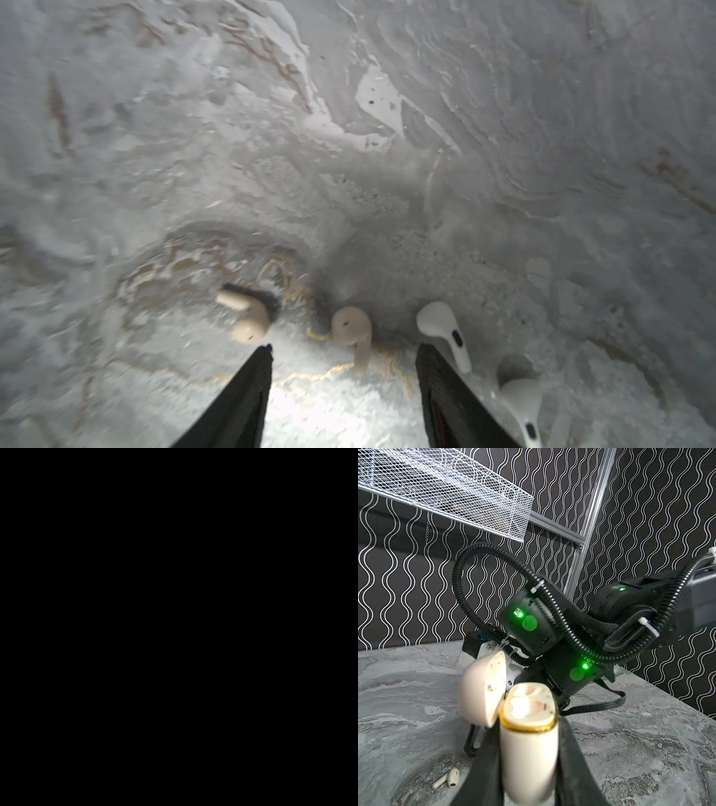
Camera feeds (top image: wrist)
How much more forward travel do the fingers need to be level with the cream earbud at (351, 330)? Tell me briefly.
Close to 0.9 inches.
